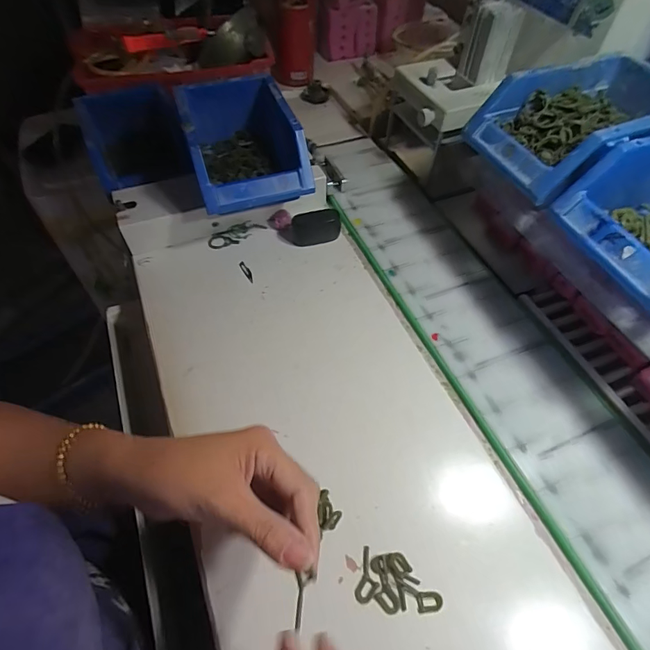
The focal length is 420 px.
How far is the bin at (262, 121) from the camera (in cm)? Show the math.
Endpoints: (231, 79), (263, 206)
Physical size: about 15.7 cm
Size in the image = sqrt((263 - 231)^2 + (206 - 79)^2) = 131 px
Depth = focal length * physical size / size in the image = 420 * 15.7 / 131 = 50.3 cm
